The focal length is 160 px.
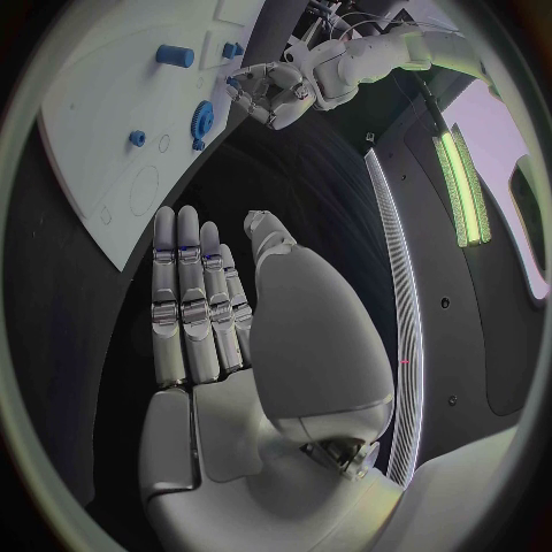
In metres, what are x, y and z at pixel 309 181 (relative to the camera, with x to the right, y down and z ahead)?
(0.291, -0.577, 1.075)

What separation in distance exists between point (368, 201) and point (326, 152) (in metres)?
0.879

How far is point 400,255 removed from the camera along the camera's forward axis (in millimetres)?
1600

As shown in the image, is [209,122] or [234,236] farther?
[234,236]

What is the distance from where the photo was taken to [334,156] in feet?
5.237

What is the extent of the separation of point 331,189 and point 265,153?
702 mm

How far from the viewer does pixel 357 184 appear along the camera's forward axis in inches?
70.07

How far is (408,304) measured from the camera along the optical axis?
53.19 inches

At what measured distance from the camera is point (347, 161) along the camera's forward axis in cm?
187.4

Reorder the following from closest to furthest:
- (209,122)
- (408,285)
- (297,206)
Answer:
(209,122) < (297,206) < (408,285)

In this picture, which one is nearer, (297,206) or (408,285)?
(297,206)

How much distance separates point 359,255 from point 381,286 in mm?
435

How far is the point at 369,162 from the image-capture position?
248.3cm

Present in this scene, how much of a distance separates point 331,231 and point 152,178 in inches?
41.77

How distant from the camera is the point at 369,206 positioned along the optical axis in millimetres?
1806

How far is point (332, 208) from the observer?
115.1 cm

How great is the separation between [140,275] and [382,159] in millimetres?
3529

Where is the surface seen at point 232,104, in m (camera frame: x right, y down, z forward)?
(-0.108, -0.384, 0.323)

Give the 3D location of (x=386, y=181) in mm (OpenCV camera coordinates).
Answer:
(1973, -1298, 2026)

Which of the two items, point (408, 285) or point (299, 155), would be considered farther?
point (408, 285)

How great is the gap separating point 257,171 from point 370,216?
1667 millimetres

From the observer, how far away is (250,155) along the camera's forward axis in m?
0.787

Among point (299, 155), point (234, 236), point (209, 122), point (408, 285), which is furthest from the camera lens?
point (408, 285)
